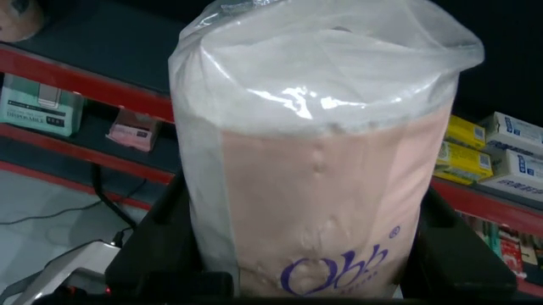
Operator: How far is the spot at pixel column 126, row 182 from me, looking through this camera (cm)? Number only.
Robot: 107.2
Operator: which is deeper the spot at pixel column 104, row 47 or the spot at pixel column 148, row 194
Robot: spot at pixel column 148, row 194
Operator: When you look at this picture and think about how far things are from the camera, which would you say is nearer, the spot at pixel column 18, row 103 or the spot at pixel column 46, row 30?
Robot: spot at pixel column 46, row 30
